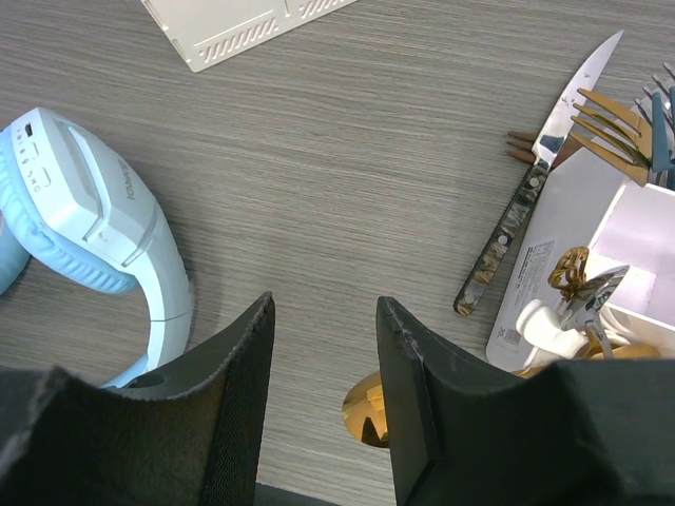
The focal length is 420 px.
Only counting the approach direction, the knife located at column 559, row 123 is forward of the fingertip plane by 173 mm.
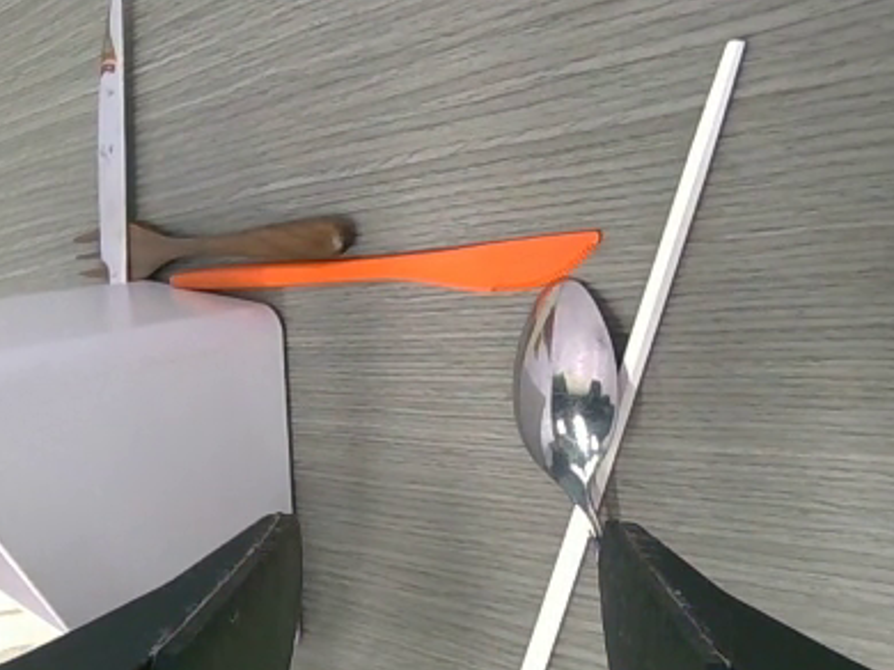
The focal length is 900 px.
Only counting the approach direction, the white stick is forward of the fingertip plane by 97 mm.
